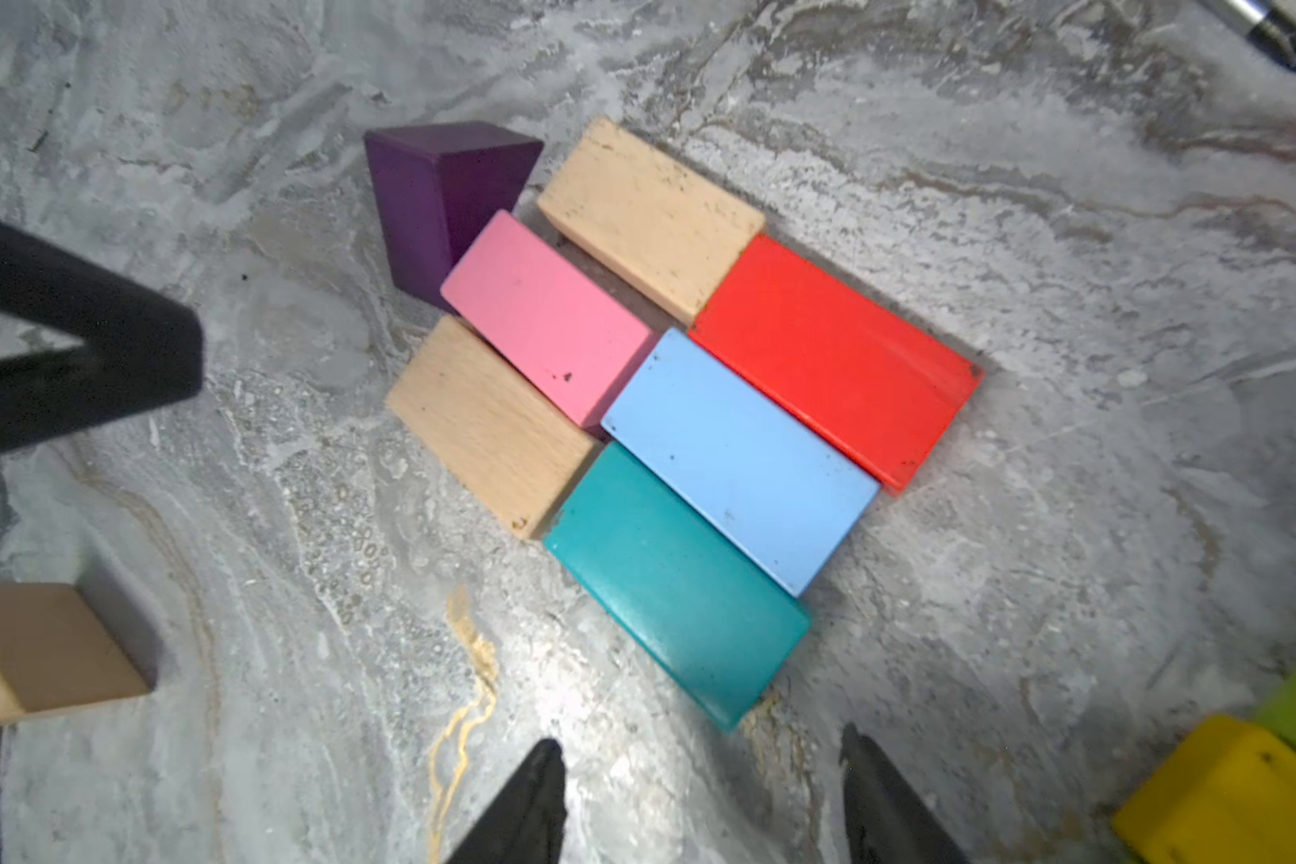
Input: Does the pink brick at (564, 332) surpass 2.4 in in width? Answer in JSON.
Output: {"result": false}
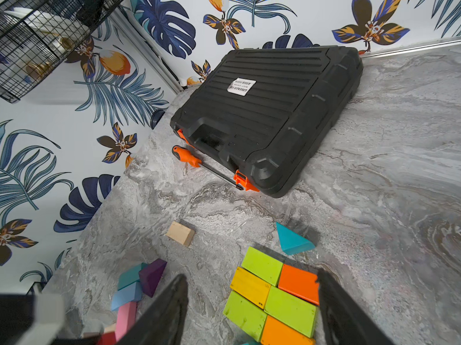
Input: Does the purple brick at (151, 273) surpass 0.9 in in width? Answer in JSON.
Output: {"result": true}
